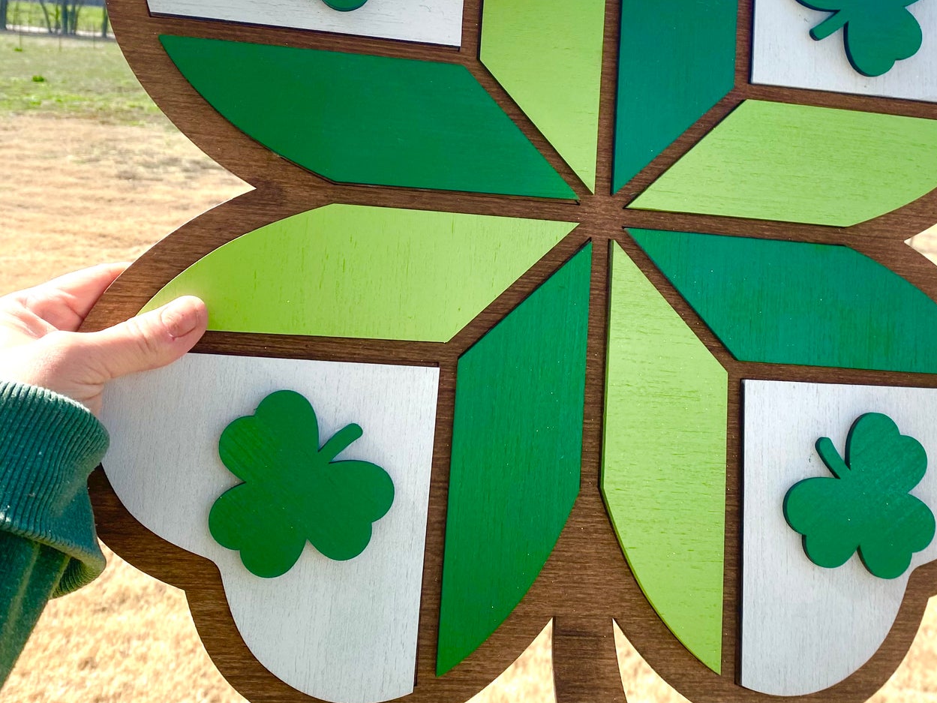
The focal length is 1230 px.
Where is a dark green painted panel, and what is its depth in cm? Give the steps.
Location: (512, 458)
Endpoints: (445, 671), (584, 246)
Size in pixels = √((584 − 445)² + (671 − 246)²) = 447 px
Real size ≈ 19.6 cm
Depth = focal length × real size / size in pixels = 1230 × 19.6 / 447 = 53.9 cm
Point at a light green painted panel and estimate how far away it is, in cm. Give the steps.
Location: (364, 272)
Endpoints: (151, 301), (570, 229)
Size in pixels = √((570 − 151)² + (301 − 229)²) = 425 px
Real size ≈ 18.4 cm
Depth = focal length × real size / size in pixels = 1230 × 18.4 / 425 = 53.3 cm
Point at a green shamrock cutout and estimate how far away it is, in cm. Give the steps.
Location: (294, 489)
Endpoints: (224, 430), (364, 548)
Size in pixels = √((364 − 224)² + (548 − 430)²) = 183 px
Real size ≈ 7.7 cm
Depth = focal length × real size / size in pixels = 1230 × 7.7 / 183 = 51.8 cm
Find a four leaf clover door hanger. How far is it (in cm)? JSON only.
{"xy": [570, 285], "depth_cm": 55.1}
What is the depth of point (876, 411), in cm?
58.2
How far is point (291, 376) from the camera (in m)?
0.522
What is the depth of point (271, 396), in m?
0.516
